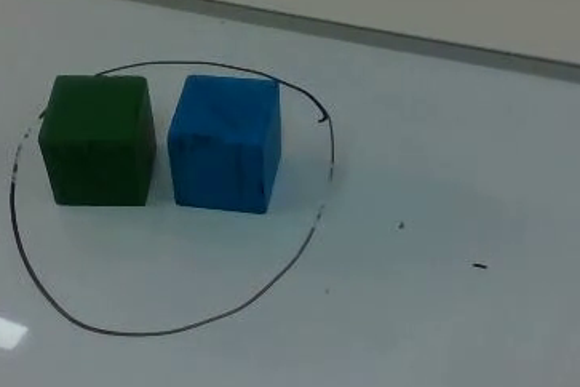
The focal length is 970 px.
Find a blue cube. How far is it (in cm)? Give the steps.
Pixel: (224, 139)
Edges: (218, 208), (230, 77)
Apparent size = √((230 − 218)² + (208 − 77)²) = 132 px
Real size ≈ 6.7 cm
Distance from the camera = focal length × real size ÷ apparent size = 970 × 6.7 ÷ 132 = 49.2 cm
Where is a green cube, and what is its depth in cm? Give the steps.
Pixel: (96, 138)
Edges: (96, 203), (98, 77)
Apparent size = √((98 − 96)² + (203 − 77)²) = 126 px
Real size ≈ 6.5 cm
Distance from the camera = focal length × real size ÷ apparent size = 970 × 6.5 ÷ 126 = 50.0 cm
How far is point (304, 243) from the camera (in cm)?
49.0
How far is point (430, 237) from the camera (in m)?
0.489
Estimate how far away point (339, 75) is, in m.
0.578
